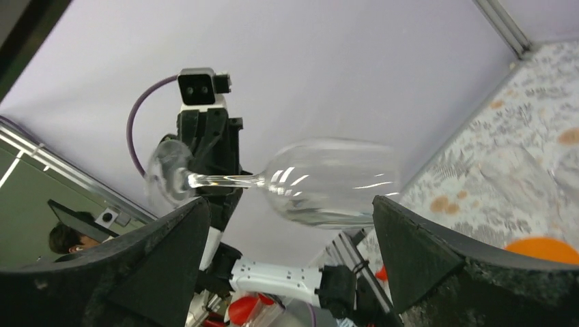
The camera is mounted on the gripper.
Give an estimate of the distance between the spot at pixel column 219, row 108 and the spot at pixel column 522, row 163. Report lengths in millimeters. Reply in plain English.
Around 517mm, point to point.
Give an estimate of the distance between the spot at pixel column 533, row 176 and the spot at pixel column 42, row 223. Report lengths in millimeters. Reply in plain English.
Around 2958mm, point to point.
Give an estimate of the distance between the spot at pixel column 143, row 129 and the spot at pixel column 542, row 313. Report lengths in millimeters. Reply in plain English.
Around 845mm, point to point.
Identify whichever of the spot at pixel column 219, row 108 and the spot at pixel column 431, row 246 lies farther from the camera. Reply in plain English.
Probably the spot at pixel column 219, row 108.
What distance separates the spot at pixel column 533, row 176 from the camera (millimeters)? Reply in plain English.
Roughly 508mm from the viewpoint.
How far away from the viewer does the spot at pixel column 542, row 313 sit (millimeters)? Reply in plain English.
About 52mm.
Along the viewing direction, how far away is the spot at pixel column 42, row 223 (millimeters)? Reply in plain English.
2256mm or so.
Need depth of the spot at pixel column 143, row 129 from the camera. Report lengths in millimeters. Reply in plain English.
The depth is 766mm.
